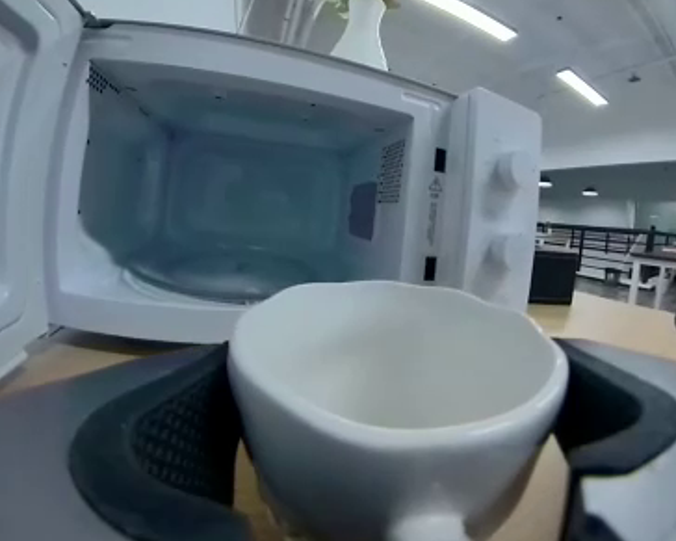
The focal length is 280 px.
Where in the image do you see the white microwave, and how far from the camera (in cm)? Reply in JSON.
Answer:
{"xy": [272, 205], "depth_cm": 45.8}

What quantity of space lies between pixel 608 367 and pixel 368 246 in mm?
282

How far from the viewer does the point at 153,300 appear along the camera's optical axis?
0.212 m

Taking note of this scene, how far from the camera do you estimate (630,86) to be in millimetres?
2297

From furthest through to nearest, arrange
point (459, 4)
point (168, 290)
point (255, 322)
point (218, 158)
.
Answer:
point (459, 4), point (218, 158), point (168, 290), point (255, 322)

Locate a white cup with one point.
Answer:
(396, 419)

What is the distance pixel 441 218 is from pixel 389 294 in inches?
6.10

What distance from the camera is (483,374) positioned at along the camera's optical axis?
100 millimetres

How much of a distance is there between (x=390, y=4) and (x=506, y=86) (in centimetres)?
542.6

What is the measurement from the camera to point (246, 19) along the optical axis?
1803mm

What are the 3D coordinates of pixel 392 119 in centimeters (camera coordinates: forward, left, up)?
(23.0, -4.7, 13.8)

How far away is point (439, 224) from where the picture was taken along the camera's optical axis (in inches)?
9.54

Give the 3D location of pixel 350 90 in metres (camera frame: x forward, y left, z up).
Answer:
(0.200, -0.005, 0.146)

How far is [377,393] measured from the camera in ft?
0.383

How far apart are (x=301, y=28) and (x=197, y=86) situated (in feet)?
10.720

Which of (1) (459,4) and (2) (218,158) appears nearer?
(2) (218,158)

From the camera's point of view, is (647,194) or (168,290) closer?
(168,290)

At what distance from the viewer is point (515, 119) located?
20.5cm

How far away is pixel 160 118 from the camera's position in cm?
30.9
